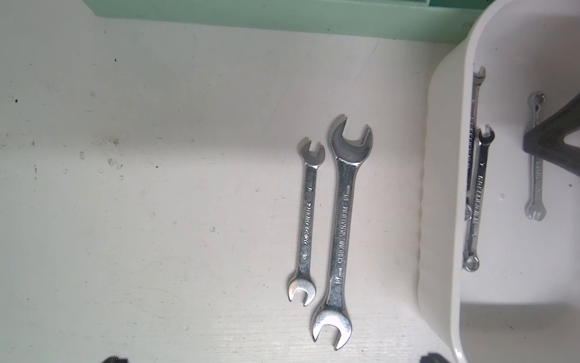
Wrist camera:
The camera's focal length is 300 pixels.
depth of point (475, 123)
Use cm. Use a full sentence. The camera's distance to point (475, 123) comes out to 25.9 centimeters.
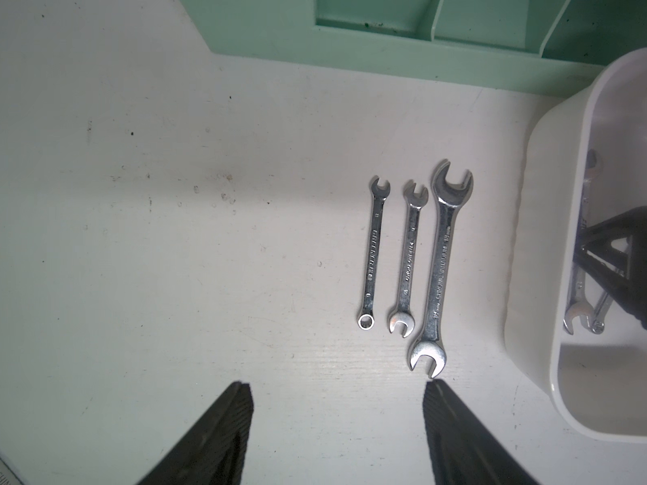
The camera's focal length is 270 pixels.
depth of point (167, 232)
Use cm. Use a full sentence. The camera's distance to point (167, 232) comes out to 22.6 centimeters.
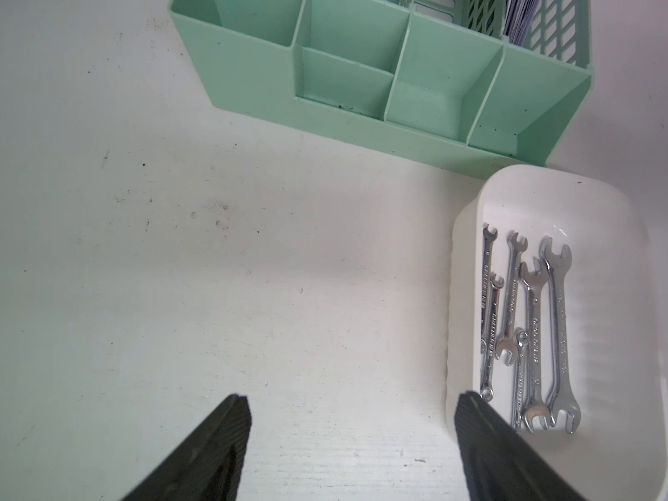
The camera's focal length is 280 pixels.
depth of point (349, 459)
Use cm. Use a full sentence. The camera's distance to point (349, 459) comes out to 23.5 centimeters.
